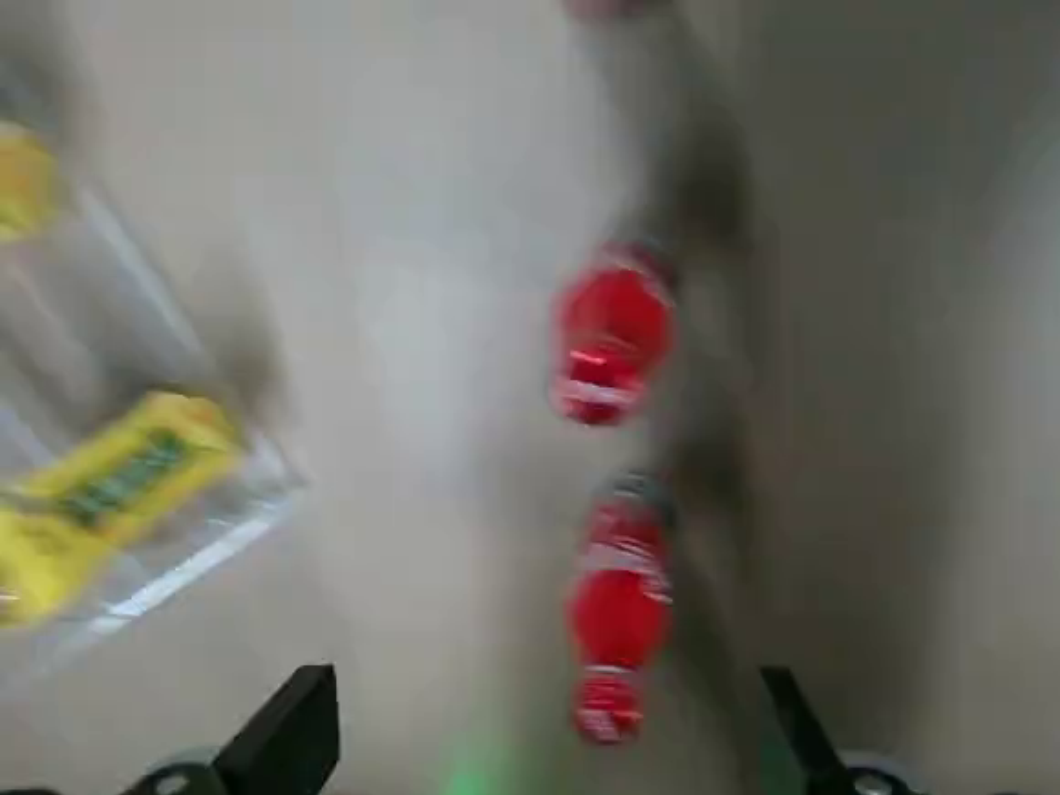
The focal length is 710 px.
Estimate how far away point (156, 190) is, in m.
0.411
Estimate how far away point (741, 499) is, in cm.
45.5
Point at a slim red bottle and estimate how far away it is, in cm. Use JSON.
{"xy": [618, 607], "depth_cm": 35.0}
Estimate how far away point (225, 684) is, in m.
0.584
